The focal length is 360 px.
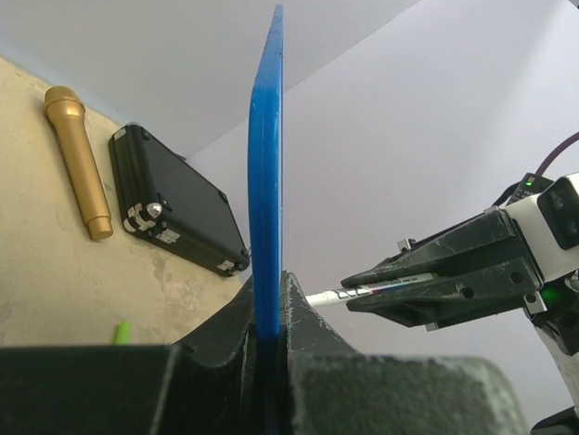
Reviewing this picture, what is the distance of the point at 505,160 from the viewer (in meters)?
0.767

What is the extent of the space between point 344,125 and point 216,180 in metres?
0.355

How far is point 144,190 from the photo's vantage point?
0.533m

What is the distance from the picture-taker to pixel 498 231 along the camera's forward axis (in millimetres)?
250

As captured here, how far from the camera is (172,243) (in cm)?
58.6

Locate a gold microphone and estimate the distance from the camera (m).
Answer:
[79,158], 0.476 m

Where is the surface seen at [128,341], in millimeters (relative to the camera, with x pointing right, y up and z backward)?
(-185, -142, -415)

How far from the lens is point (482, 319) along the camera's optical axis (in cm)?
71.7

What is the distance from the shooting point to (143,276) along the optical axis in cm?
50.7

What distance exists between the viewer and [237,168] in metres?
0.942

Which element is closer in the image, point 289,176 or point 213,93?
point 213,93

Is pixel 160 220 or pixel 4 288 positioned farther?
pixel 160 220

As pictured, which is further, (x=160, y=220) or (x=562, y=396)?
(x=562, y=396)

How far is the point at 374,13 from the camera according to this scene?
0.841 metres

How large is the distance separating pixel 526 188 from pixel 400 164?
0.523 metres

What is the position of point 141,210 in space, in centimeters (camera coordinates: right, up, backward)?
(-21.1, 1.0, -51.9)

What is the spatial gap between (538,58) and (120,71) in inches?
34.27

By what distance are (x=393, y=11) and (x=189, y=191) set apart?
660 mm
